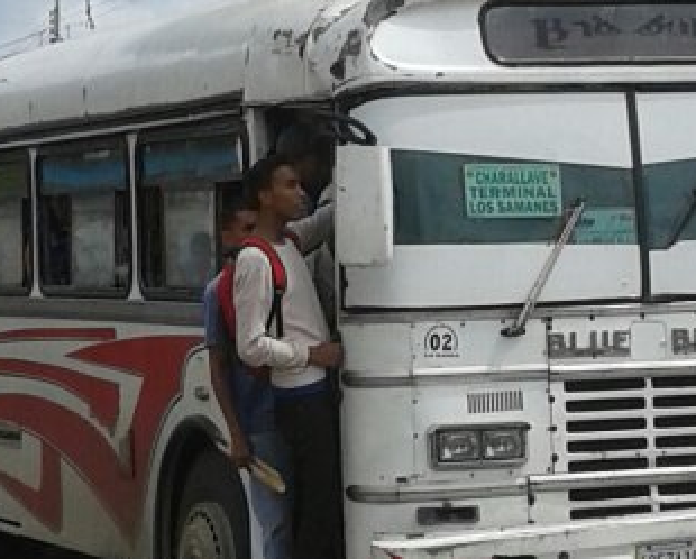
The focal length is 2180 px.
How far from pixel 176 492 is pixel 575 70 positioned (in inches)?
103

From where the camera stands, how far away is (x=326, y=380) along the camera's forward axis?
26.8 ft

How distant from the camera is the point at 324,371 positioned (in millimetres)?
8159

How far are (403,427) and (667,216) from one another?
4.33 feet

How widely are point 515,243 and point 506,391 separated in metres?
0.55

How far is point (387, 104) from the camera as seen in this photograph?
26.0 feet

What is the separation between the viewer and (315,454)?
26.7ft

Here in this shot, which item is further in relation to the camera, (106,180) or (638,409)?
(106,180)

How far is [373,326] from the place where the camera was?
25.9 ft

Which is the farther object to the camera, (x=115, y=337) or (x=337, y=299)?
(x=115, y=337)

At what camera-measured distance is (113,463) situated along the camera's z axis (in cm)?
1000

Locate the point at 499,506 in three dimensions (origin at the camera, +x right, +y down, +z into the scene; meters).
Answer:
(0.55, 0.82, 7.92)

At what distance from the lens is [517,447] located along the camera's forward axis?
313 inches

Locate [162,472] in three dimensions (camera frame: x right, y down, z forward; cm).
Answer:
(-80, 83, 941)

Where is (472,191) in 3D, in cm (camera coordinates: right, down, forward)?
(46, -32, 799)

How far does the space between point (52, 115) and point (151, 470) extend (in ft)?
6.86

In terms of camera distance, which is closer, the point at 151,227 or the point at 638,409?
the point at 638,409

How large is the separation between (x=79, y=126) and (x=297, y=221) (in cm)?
232

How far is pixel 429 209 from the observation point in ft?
26.0

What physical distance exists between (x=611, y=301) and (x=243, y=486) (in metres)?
1.65

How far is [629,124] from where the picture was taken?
822 centimetres
